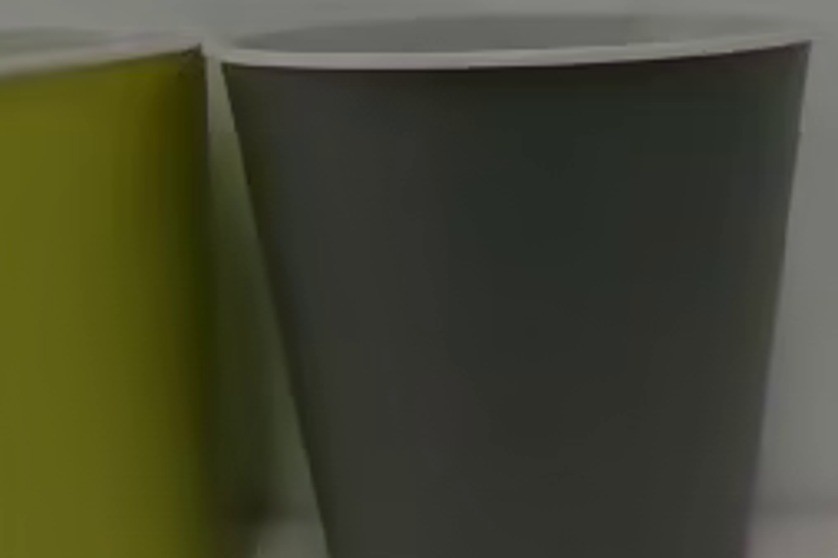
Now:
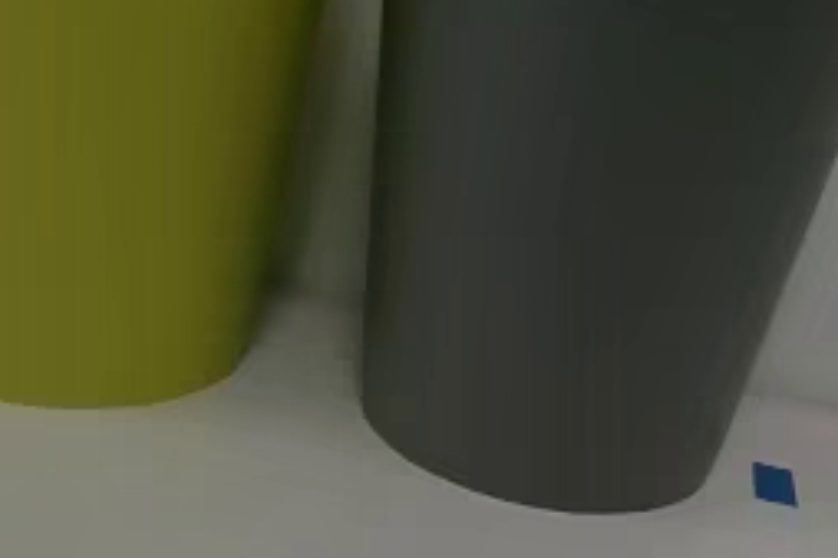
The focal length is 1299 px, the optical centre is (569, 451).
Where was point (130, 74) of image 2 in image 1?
[3, 374]
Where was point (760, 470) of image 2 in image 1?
out of view
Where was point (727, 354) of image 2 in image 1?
[709, 510]
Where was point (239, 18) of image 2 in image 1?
[107, 285]
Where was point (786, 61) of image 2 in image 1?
[678, 200]
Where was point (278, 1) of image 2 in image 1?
[149, 255]
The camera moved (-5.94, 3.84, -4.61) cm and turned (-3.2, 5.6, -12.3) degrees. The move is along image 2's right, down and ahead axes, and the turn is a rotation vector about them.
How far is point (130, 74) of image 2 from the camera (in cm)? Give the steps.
Same point in image 1: (3, 374)
Lens distortion: small
Without the rotation = (3, 374) rotated by (3.2, -5.6, 12.3) degrees = (-120, 156)
Parallax in x = -120 - 130 = -250 px
Pixels from centre = -120 - 569 = -689 px
Depth = (focal length * move right - pixels from centre * move ahead) / parallax = (1299 * (-5.94) - (-689) * (-4.61)) / (-250) = (-7716.06 - 3176.29) / (-250) = -10892.35 / (-250) = 43.6 cm
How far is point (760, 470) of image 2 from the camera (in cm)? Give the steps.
Same point in image 1: out of view, so can't triangulate
Depth by eye ≈ 58.9 cm
